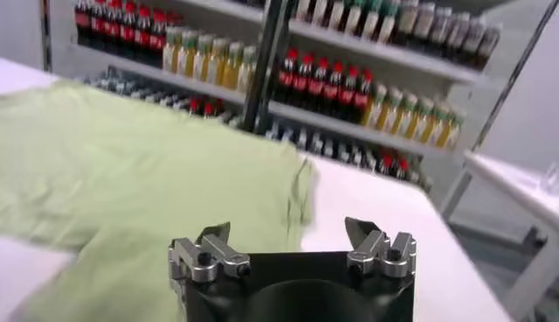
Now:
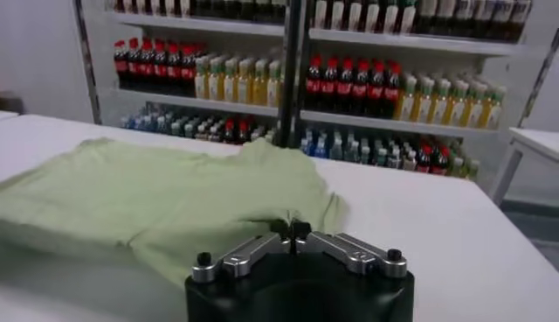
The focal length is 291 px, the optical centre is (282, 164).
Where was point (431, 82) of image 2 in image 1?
[400, 96]
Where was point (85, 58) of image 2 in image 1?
[41, 2]
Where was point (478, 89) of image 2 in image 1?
[441, 110]
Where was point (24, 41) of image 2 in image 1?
out of view
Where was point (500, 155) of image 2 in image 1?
[452, 177]
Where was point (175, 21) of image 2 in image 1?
out of view
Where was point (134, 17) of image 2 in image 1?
out of view
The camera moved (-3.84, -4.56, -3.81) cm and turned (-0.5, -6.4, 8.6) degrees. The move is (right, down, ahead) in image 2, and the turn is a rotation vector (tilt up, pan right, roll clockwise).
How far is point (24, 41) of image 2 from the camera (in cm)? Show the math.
Match in image 1: out of view, so can't triangulate
Depth ≈ 213.0 cm
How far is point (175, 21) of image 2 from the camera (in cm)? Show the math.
Match in image 1: out of view, so can't triangulate
Depth ≈ 131.6 cm
